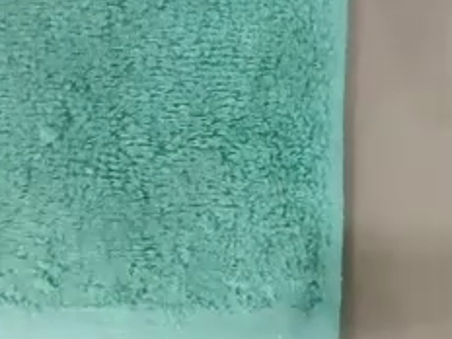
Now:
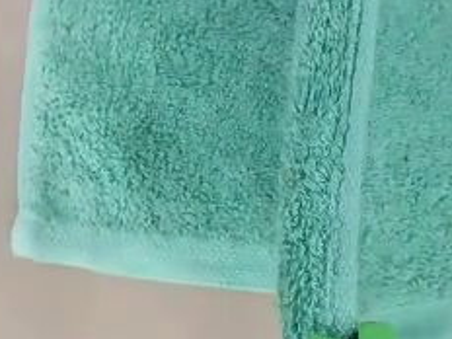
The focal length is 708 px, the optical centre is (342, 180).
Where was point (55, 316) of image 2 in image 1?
out of view
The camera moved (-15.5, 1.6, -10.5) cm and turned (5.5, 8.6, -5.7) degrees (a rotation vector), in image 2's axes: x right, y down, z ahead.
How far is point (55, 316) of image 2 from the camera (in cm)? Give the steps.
Match in image 1: out of view, so can't triangulate
Depth by eye ≈ 25.8 cm
